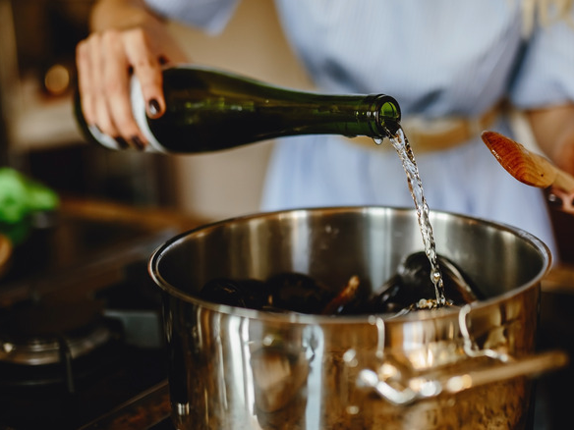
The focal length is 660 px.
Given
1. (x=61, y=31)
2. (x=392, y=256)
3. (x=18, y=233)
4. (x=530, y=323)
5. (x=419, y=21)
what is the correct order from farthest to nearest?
(x=61, y=31) → (x=18, y=233) → (x=419, y=21) → (x=392, y=256) → (x=530, y=323)

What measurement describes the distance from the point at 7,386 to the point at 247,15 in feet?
9.35

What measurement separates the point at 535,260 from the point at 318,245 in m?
0.21

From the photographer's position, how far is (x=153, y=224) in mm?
1161

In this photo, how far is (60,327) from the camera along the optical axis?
619 millimetres

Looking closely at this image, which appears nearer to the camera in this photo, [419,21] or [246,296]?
[246,296]

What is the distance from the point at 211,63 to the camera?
3.20 meters

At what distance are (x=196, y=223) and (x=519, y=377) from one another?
786 mm

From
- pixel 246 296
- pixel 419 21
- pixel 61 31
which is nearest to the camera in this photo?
pixel 246 296

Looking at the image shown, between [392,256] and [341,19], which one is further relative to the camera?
[341,19]

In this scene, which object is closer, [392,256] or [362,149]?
[392,256]

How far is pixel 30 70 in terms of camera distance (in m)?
2.38

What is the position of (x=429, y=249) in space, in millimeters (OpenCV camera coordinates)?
(120, 29, 551)

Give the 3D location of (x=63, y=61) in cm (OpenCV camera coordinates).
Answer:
(-82, -56, 243)

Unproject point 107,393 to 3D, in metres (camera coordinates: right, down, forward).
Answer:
(-0.16, 0.16, 0.58)

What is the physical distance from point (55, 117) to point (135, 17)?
1872 millimetres

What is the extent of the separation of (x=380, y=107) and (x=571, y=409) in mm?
295

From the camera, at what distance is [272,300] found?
1.81 ft

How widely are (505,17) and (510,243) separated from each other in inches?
18.9

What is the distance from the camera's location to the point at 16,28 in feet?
7.53

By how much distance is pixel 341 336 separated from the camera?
0.36m

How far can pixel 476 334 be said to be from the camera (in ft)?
1.22

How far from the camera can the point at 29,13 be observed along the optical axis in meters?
2.31
